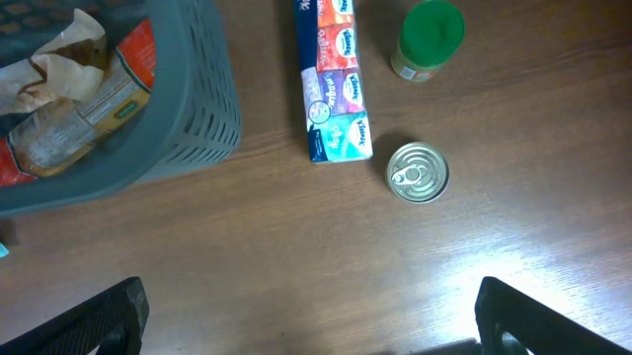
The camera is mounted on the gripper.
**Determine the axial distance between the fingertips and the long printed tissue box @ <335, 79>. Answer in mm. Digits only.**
320

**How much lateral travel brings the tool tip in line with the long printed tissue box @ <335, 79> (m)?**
0.024 to the right

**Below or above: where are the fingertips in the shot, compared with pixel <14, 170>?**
below

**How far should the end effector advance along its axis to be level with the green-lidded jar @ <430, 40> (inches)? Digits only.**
12.0

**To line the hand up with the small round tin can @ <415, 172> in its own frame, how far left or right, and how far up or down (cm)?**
12.4 to the right, 8.8 down

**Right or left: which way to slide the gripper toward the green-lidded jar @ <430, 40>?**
right

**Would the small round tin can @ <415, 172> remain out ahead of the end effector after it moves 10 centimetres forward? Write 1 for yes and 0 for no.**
1

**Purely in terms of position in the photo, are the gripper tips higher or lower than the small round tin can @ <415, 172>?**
lower

